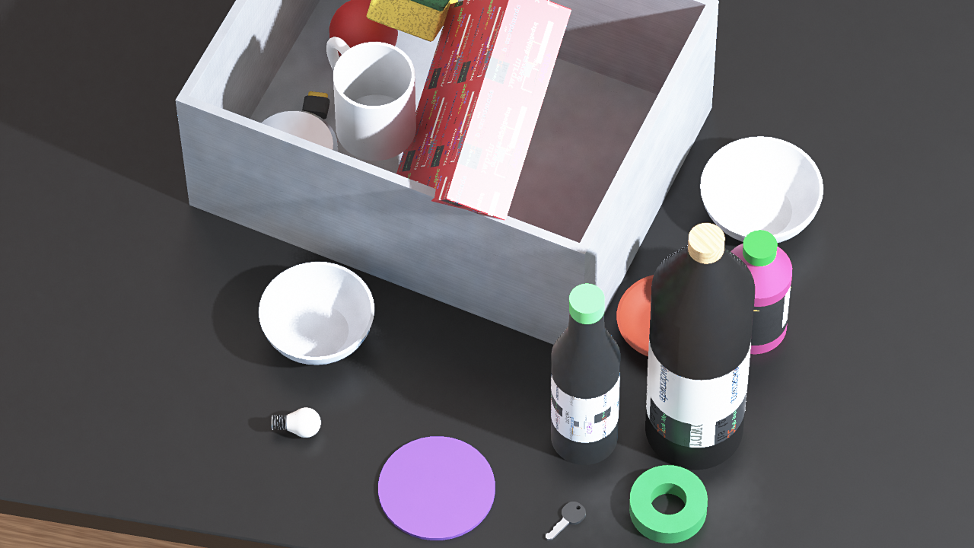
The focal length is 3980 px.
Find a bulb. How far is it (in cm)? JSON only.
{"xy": [298, 422], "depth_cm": 354.7}
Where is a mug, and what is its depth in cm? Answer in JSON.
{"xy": [373, 98], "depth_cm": 363.1}
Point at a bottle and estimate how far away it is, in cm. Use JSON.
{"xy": [585, 382], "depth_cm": 342.9}
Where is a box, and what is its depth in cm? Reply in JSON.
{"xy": [483, 100], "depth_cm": 348.1}
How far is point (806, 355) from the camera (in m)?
3.607
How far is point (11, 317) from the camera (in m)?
3.638
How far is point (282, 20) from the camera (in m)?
3.737
